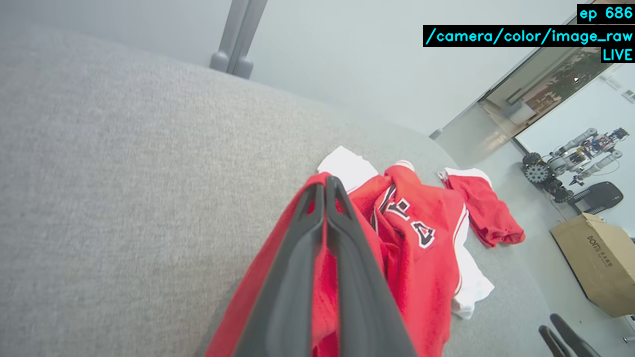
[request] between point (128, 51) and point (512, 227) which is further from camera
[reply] Point (512, 227) is deeper.
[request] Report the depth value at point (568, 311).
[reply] Estimated at 126.3 cm.
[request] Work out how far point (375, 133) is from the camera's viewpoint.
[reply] About 45.3 cm.
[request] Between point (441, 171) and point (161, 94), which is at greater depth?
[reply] I think point (441, 171).
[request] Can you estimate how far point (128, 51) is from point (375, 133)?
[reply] Best guess: 37.9 cm.
